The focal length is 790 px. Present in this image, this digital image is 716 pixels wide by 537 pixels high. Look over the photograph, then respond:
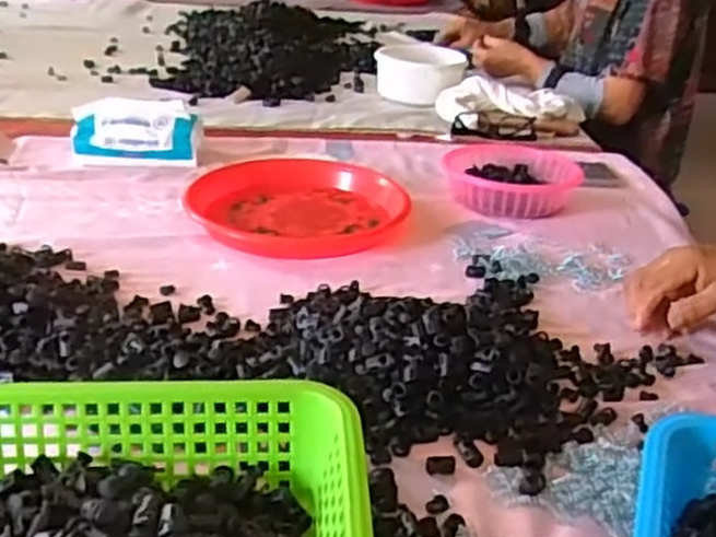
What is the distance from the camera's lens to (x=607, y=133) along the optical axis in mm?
1524

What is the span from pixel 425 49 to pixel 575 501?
3.563 ft

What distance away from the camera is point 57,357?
2.012 ft

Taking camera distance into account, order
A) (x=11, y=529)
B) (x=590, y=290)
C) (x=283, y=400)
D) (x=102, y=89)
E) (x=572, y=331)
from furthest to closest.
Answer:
(x=102, y=89), (x=590, y=290), (x=572, y=331), (x=283, y=400), (x=11, y=529)

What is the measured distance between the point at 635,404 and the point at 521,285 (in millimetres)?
198

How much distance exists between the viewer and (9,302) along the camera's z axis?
2.099ft

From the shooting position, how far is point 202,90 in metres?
1.365

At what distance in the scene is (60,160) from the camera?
103.7 cm

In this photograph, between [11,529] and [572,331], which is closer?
[11,529]

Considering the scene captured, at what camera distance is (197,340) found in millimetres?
635

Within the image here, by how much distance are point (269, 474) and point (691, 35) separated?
49.76 inches

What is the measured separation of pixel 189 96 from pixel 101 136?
0.346 m

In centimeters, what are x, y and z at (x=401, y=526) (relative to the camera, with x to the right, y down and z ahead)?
(2.7, 16.1, 49.2)

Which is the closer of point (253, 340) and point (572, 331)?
point (253, 340)

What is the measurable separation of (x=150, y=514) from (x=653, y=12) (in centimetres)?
124.1

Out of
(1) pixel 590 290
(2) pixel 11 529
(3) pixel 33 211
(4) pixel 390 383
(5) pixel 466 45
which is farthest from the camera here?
(5) pixel 466 45

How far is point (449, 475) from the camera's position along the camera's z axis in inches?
21.61

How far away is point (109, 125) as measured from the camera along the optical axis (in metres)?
1.031

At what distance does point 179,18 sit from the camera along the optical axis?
193.6cm

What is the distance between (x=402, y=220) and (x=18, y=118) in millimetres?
645

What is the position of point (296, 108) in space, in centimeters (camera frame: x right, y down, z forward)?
(-10.2, -26.6, 132.6)

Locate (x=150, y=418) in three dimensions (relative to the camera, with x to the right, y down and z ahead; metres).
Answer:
(-0.130, 0.094, 0.493)

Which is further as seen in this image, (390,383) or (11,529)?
(390,383)
